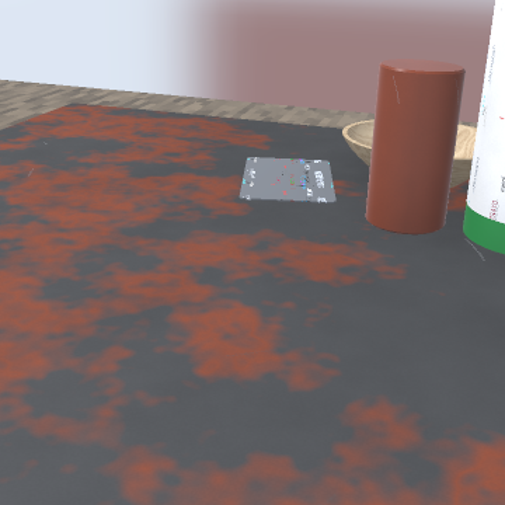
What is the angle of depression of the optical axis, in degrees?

23

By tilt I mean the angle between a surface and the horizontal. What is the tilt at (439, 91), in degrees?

90

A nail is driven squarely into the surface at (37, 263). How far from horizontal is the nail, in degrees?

90

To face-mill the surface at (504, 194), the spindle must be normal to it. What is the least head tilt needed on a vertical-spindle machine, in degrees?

90

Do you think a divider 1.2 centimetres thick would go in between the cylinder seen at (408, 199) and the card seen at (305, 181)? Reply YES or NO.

YES

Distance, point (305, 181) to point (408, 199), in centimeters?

9.6

